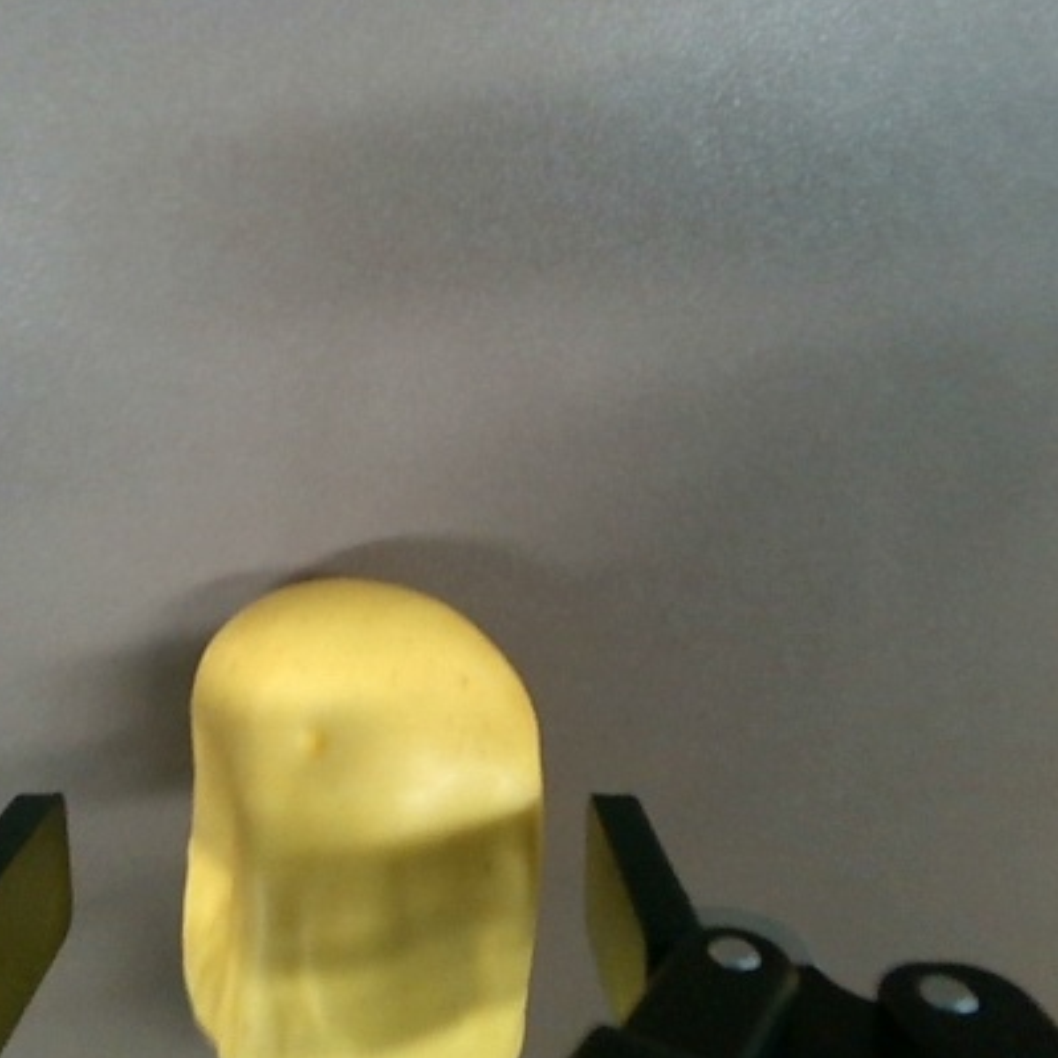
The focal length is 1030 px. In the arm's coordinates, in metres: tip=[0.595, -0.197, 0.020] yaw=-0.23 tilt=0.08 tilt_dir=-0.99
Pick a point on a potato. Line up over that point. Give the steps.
Potato: at (361, 831)
Where the gripper would land: (328, 874)
Error right in the picture: about 0.005 m
Error up in the picture: about 0.021 m
Picture right, in the arm's axes = (cos(yaw), sin(yaw)) = (cos(-0.23), sin(-0.23)) = (0.974, -0.228)
Picture up, in the arm's axes = (-sin(yaw), cos(yaw)) = (0.228, 0.974)
Move = error right * picture right + error up * picture up = 0.005 * (0.974, -0.228) + 0.021 * (0.228, 0.974) = (0.010, 0.019) m
Goal = tip + move = (0.595, -0.197) + (0.010, 0.019) = (0.605, -0.178) m
Distance to move = sqrt(0.010^2 + 0.019^2) = 0.021 m
Lined up before moving (within 0.02 m)? 0.021 >= 0.02, so no
